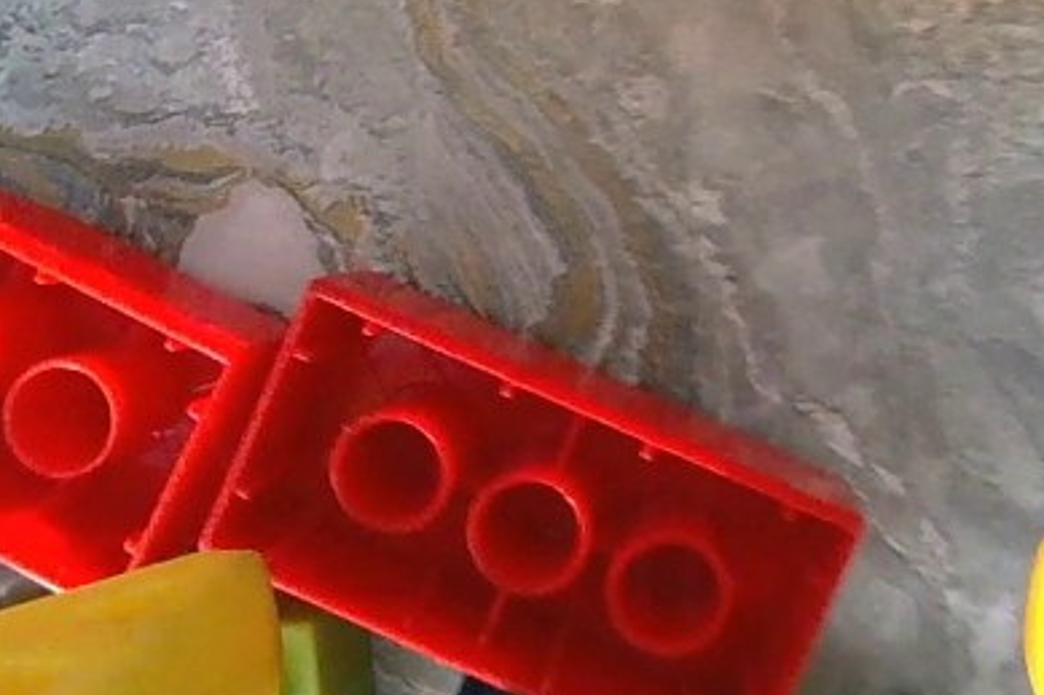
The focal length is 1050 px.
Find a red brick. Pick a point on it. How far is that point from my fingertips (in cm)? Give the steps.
Where the fingertips would meet: at (654, 596), depth ≈ 9.3 cm
Red brick: at (543, 535), depth ≈ 11.6 cm
Ahead = object depth − fingertip depth = 11.6 − 9.3 = 2.3 cm
Right of the fingertips ≈ -1.2 cm
Down from the fingertips ≈ 0.2 cm
Distance = √(ahead² + right² + down²) = √(2.3² + (-1.2)² + 0.2²) = 2.6 cm
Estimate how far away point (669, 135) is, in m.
0.132
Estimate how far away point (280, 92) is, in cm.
13.4
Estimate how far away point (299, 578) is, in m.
0.111
